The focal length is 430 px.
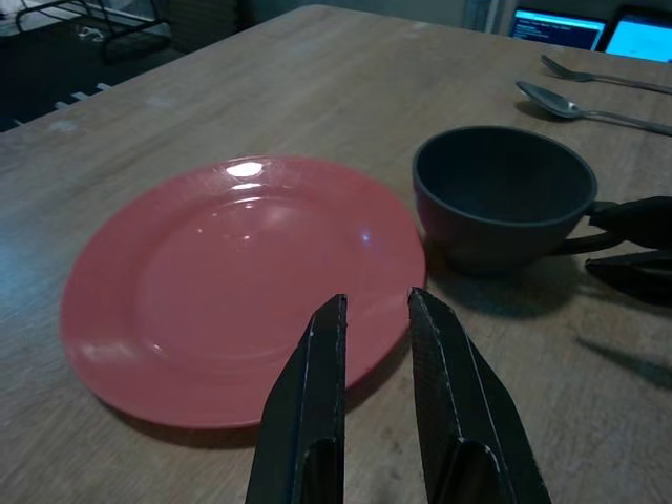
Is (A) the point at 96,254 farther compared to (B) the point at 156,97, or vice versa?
(B) the point at 156,97

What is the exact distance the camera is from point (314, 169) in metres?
0.330

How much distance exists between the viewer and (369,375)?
210 mm

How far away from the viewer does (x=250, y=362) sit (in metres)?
0.221

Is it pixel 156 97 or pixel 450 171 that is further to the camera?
pixel 156 97

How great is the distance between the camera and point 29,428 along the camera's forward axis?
0.663 ft

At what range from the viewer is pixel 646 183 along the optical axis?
343 millimetres

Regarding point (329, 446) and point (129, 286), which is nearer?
point (329, 446)

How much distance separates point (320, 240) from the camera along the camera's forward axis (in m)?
0.288

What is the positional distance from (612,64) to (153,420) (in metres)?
0.608

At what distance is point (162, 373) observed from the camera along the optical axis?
0.214 meters

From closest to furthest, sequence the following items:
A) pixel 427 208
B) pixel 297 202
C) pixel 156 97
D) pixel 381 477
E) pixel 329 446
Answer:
pixel 329 446
pixel 381 477
pixel 427 208
pixel 297 202
pixel 156 97

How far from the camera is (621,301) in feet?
0.840

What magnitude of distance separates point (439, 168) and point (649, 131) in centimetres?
26.7

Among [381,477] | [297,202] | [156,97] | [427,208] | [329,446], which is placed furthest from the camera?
[156,97]

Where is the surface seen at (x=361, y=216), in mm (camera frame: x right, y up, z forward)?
(14, 24, 296)

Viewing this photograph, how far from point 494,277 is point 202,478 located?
19.4 centimetres

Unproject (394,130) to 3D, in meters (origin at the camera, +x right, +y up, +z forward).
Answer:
(0.050, 0.115, 0.409)

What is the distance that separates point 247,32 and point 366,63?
0.726 feet

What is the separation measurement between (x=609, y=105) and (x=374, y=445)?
1.429 feet

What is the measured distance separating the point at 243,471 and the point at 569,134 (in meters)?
0.394

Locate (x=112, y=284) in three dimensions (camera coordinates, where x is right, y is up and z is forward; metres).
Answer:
(-0.136, -0.019, 0.254)

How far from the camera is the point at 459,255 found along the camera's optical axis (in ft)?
0.822
